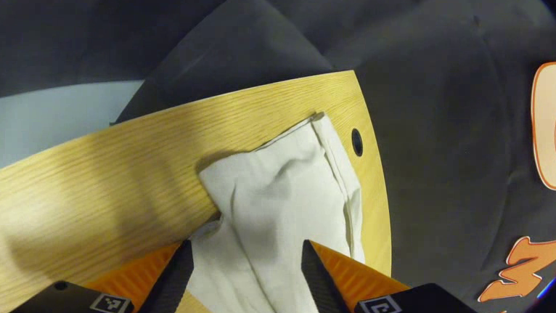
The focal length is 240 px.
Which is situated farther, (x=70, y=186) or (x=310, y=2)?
(x=310, y=2)

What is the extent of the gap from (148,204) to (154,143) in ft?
0.13

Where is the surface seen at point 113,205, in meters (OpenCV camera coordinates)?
(-0.087, 0.031, 0.099)

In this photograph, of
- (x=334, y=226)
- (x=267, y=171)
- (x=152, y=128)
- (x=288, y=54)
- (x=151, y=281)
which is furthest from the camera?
(x=288, y=54)

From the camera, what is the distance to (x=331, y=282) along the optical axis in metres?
0.10

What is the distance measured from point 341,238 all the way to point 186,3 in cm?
46.1

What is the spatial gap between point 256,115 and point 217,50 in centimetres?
28.4

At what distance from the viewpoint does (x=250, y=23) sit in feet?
1.11

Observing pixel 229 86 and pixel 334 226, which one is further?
pixel 229 86

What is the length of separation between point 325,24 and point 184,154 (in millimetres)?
353

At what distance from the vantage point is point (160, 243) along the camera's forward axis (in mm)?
117

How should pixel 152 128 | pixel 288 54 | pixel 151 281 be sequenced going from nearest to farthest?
pixel 151 281, pixel 152 128, pixel 288 54

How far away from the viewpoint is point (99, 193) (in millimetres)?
94

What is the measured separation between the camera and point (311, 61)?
39.4cm

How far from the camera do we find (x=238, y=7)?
0.31 m

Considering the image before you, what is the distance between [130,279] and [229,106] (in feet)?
0.48

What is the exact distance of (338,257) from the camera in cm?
12.0

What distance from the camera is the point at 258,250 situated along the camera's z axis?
0.535 ft

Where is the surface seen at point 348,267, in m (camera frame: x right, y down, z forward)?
(0.039, 0.067, 0.108)

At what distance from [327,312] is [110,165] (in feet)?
0.46

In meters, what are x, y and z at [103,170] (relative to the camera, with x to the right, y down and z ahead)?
(-0.091, 0.009, 0.097)

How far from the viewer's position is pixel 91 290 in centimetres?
5.5

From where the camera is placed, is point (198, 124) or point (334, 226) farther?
point (334, 226)
